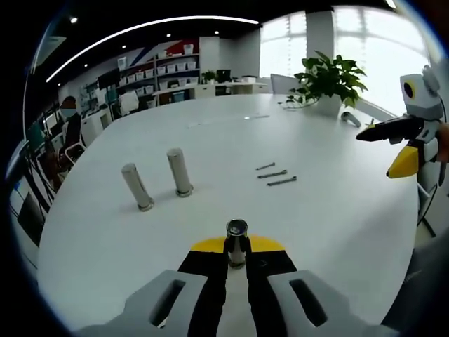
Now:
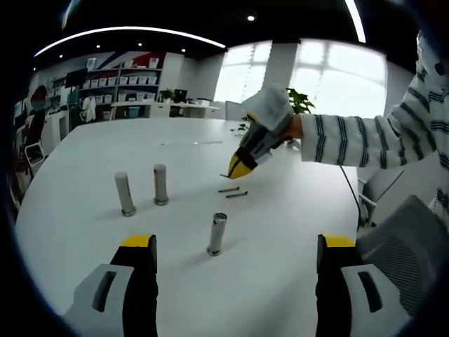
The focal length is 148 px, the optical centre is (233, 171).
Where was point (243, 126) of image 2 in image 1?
[291, 97]
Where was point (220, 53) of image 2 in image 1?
[256, 30]
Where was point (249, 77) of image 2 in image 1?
[291, 50]
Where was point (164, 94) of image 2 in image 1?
[206, 76]
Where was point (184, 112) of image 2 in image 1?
[232, 91]
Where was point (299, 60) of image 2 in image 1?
[338, 28]
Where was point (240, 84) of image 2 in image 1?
[284, 58]
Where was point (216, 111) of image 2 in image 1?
[264, 87]
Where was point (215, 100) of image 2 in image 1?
[261, 76]
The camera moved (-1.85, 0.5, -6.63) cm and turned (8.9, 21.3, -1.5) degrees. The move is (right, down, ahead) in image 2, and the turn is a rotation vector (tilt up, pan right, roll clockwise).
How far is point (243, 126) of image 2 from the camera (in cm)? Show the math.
In image 1: (291, 97)
Lens distortion: too large to triangulate
Depth ~ 77.3 cm
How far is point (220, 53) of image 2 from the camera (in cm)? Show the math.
In image 1: (256, 30)
Lens distortion: too large to triangulate
Depth ~ 363.7 cm
